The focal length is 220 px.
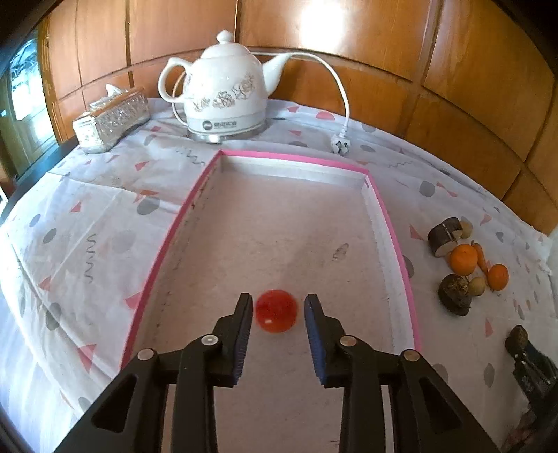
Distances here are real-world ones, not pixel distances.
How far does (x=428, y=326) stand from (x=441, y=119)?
0.425 metres

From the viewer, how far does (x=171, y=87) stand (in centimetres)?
41.8

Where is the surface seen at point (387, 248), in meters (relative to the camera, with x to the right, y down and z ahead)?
(0.099, 0.005, 0.174)

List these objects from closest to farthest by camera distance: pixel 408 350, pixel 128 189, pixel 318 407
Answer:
pixel 408 350, pixel 318 407, pixel 128 189

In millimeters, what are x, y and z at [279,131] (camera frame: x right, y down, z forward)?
(4, -202, 351)

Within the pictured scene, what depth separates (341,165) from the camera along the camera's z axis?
0.238 m

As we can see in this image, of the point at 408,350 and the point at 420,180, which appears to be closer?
the point at 408,350

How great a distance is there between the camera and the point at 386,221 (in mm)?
183

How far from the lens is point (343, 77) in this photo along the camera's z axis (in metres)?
0.318

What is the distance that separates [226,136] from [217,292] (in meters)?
0.266

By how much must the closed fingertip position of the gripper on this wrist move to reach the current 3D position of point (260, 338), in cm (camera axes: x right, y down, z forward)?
(-1.1, 3.2, 0.6)

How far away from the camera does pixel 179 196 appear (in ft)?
0.731

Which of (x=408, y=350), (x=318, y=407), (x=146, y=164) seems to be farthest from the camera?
(x=146, y=164)

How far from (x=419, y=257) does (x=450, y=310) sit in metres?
0.070

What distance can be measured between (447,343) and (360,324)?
106mm

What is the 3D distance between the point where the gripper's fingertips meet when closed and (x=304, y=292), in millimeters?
38

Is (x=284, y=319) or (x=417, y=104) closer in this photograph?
(x=284, y=319)

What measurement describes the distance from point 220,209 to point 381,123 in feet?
1.269

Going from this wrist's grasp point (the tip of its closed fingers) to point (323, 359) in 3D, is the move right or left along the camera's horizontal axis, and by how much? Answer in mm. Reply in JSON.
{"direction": "right", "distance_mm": 17}

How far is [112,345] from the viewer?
0.380 ft

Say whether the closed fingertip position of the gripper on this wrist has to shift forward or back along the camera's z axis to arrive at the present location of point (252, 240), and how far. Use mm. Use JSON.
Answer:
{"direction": "forward", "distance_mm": 58}

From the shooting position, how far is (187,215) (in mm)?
178

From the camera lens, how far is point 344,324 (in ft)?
0.482

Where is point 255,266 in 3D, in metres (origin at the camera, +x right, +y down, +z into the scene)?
(-0.018, 0.019, 0.173)

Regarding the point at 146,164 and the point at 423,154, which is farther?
the point at 423,154

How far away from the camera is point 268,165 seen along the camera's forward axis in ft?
0.806

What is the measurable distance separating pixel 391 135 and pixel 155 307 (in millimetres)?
471
